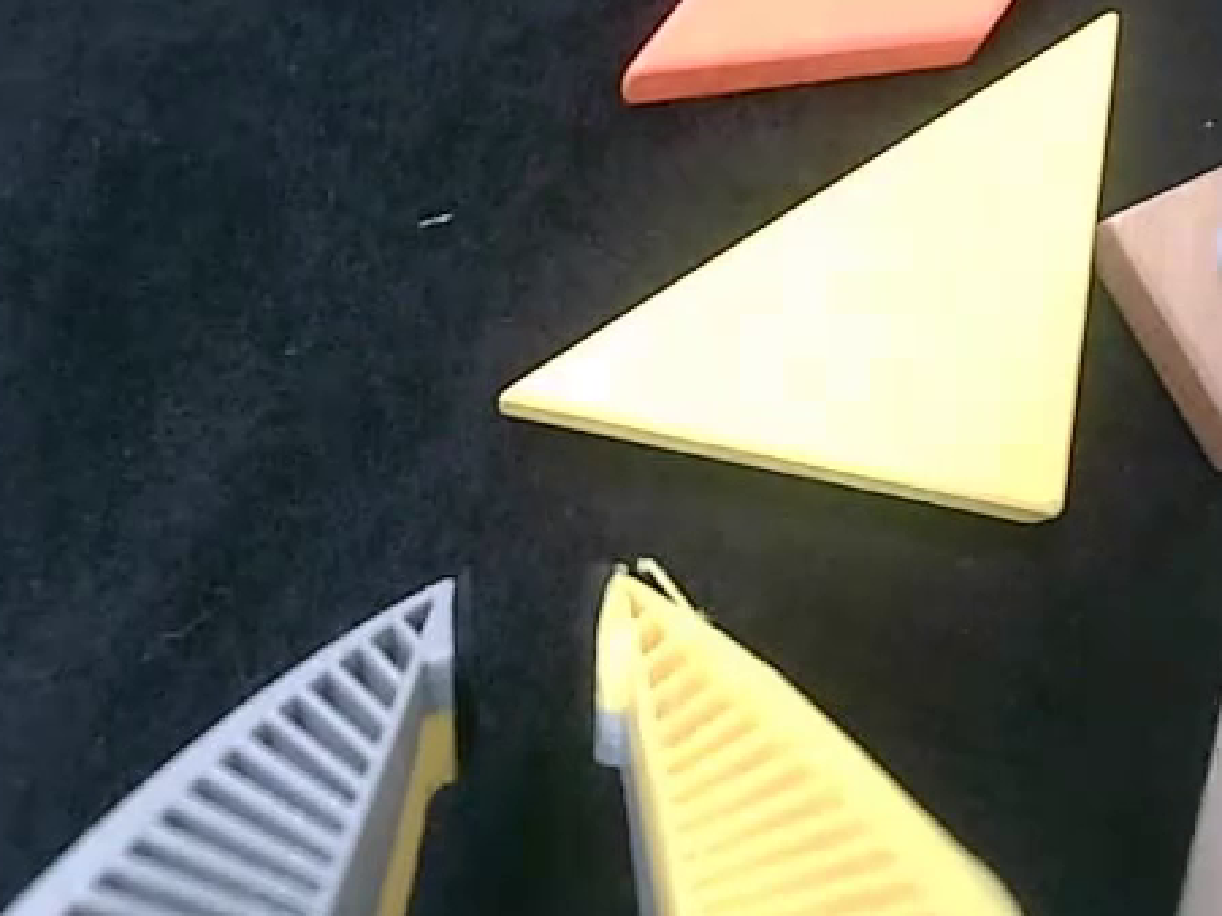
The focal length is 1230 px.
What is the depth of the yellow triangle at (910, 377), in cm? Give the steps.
True size ≈ 4.3 cm
Edge pixels: (802, 204), (998, 516)
Size in the image = √((998 - 802)² + (516 - 204)²) = 368 px
Distance = focal length × true size / size in the image = 1230 × 4.3 / 368 = 14.4 cm
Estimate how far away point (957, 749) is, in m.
0.14
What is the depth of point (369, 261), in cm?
15.1
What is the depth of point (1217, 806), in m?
0.14
